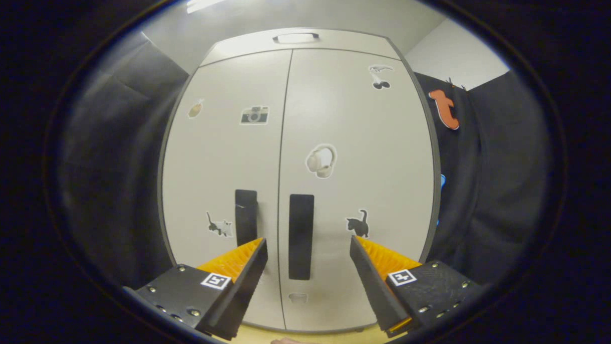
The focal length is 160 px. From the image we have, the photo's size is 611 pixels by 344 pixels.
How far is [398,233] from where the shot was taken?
199mm

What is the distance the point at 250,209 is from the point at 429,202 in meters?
0.27

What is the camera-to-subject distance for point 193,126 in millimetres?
244

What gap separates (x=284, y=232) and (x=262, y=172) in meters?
0.10

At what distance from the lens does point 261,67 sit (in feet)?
0.82

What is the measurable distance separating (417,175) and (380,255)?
168 millimetres

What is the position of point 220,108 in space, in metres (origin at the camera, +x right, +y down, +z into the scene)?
(-0.158, -0.134, 0.246)

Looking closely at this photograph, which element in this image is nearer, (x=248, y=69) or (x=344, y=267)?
(x=344, y=267)

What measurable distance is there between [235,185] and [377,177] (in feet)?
0.69

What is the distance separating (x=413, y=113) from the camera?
0.22m

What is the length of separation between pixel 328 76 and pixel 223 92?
20.4 centimetres

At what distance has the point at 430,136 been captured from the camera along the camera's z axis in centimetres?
20.9

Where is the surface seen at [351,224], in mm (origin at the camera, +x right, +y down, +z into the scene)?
(64, 83, 208)

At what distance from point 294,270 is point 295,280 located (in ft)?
0.16

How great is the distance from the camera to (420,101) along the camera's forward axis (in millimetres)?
218

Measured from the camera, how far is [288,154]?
22.6 cm

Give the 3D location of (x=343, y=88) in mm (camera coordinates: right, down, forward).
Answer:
(64, -161, 232)

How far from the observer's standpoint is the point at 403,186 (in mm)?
207

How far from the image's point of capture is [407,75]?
0.745 feet

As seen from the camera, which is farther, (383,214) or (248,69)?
(248,69)
